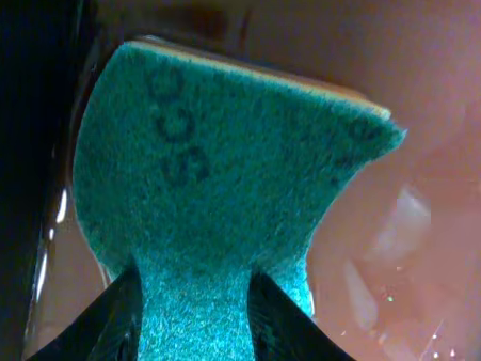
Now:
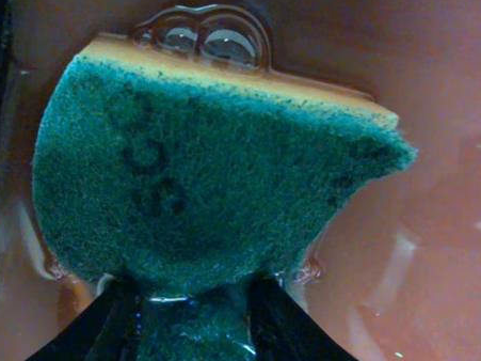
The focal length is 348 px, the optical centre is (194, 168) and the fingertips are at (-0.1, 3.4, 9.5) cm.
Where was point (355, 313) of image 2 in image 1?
[352, 266]
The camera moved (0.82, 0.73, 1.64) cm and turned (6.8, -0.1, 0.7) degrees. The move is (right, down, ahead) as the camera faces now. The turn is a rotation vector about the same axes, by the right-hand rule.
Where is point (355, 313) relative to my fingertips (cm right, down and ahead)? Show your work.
Match in image 1: (352, 266)
Lens distortion: small
With the camera's turn undone = (352, 266) rotated by (-6.8, 0.1, -0.7) degrees = (361, 310)
Shift in x = 361 - 355 = 6 px, too small to triangulate
Depth by eye ≈ 10.4 cm
Right of the camera = (x - centre x) × depth / focal length = (355 - 194) × 10.4 / 348 = 4.8 cm
Down from the camera = (y - centre y) × depth / focal length = (313 - 168) × 10.4 / 348 = 4.3 cm
From the fingertips = (right, down, depth) - fingertips = (4.8, 4.3, 10.4) - (-0.1, 3.4, 9.5) = (4.9, 0.9, 0.9) cm
If I closed now, would that point be between the fingertips? maybe
